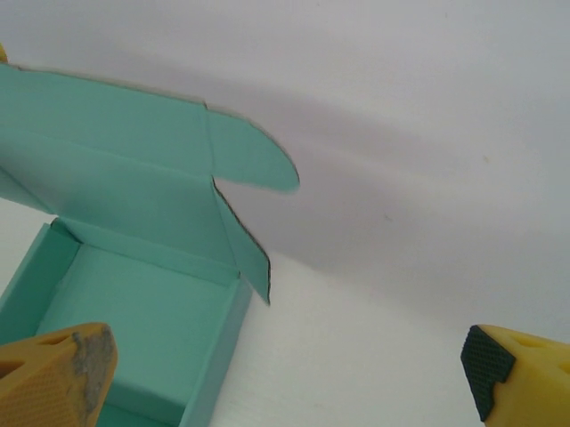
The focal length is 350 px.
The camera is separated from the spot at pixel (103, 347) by 3.6 in.
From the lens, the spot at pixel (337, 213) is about 11.2 in away.
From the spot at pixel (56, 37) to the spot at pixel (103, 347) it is 16.0 in.
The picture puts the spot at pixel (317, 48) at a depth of 13.8 in.
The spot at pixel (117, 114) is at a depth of 4.9 in.
